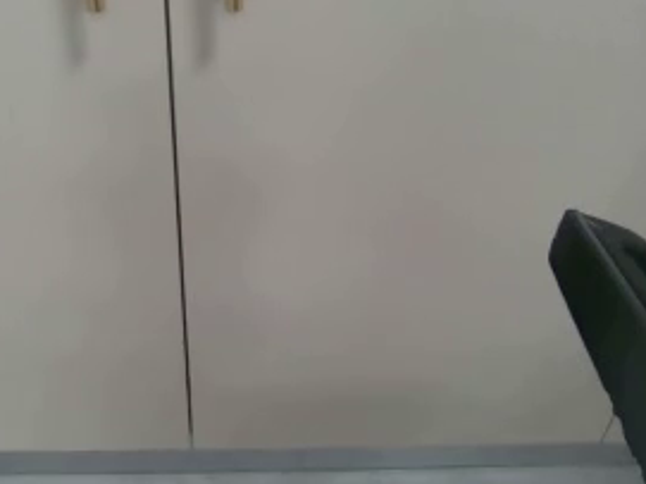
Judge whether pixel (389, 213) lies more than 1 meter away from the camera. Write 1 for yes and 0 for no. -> 0
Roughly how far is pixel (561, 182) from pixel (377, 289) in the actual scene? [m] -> The estimated distance from pixel (377, 289) to pixel (561, 182) is 0.159 meters.
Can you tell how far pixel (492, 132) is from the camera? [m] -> The depth at pixel (492, 132) is 0.563 meters.
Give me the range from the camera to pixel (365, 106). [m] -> The depth at pixel (365, 106) is 0.536 meters.
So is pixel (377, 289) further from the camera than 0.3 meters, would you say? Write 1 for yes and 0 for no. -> 1
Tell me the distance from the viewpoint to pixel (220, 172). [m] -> Pixel (220, 172) sits 0.552 meters from the camera.
